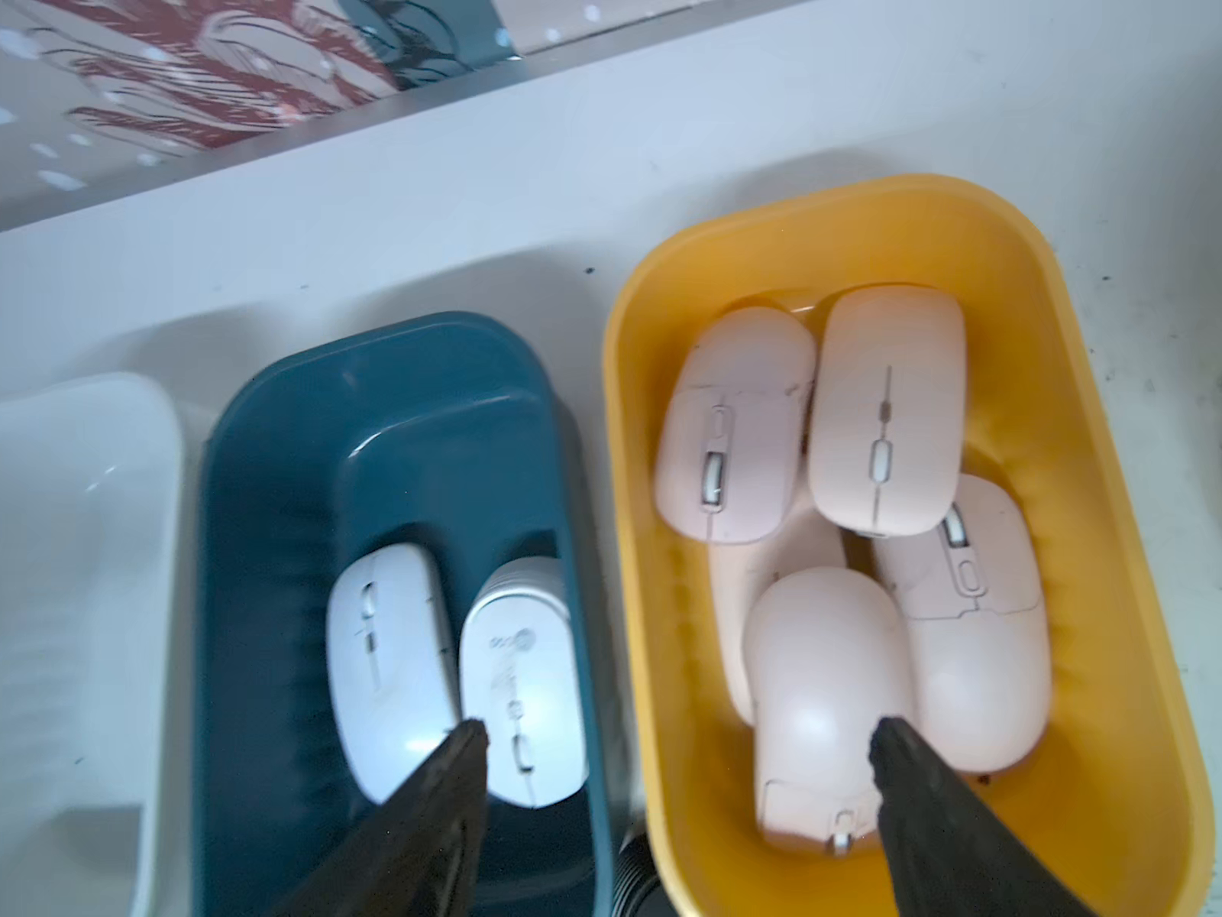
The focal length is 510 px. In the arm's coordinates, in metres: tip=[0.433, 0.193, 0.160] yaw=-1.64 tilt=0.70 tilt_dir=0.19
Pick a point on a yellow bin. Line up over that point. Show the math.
Yellow bin: at (1103, 555)
Where the gripper would land: (740, 660)
Gap right in the picture ~ 0.120 m
Gap up in the picture ~ 0.036 m
Picture right, in the arm's axes = (cos(yaw), sin(yaw)) = (cos(-1.64), sin(-1.64)) = (-0.069, -0.998)
Picture up, in the arm's axes = (-sin(yaw), cos(yaw)) = (0.998, -0.069)
Move = gap right * picture right + gap up * picture up = 0.120 * (-0.069, -0.998) + 0.036 * (0.998, -0.069) = (0.028, -0.122) m
New position = tip + move = (0.433, 0.193) + (0.028, -0.122) = (0.461, 0.071) m
Length of the move = sqrt(0.028**2 + (-0.122)**2) = 0.125 m
Already lined up (within 0.02 m)? 0.125 >= 0.02, so no
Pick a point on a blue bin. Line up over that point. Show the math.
Blue bin: at (287, 492)
Where the gripper would land: (740, 660)
Gap right in the picture ~ -0.222 m
Gap up in the picture ~ 0.063 m
Picture right, in the arm's axes = (cos(yaw), sin(yaw)) = (cos(-1.64), sin(-1.64)) = (-0.069, -0.998)
Picture up, in the arm's axes = (-sin(yaw), cos(yaw)) = (0.998, -0.069)
Move = gap right * picture right + gap up * picture up = -0.222 * (-0.069, -0.998) + 0.063 * (0.998, -0.069) = (0.078, 0.217) m
New position = tip + move = (0.433, 0.193) + (0.078, 0.217) = (0.511, 0.410) m
Length of the move = sqrt(0.078**2 + 0.217**2) = 0.231 m
Already lined up (within 0.02 m)? 0.231 >= 0.02, so no
